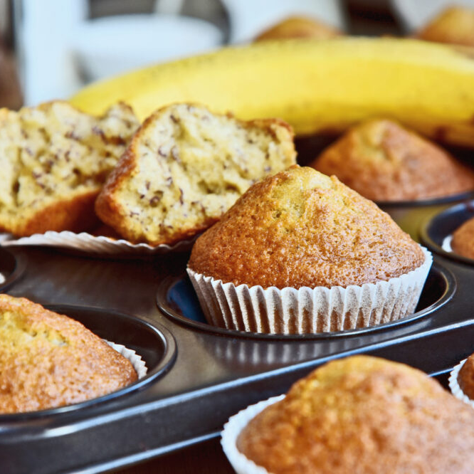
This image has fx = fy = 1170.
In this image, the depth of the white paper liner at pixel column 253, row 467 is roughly 25.6 cm.
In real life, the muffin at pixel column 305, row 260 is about 6.5 cm long.
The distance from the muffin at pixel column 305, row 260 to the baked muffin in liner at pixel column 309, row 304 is 1.2 cm.
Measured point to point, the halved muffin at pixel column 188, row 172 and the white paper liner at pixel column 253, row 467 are 12.6 cm apart.
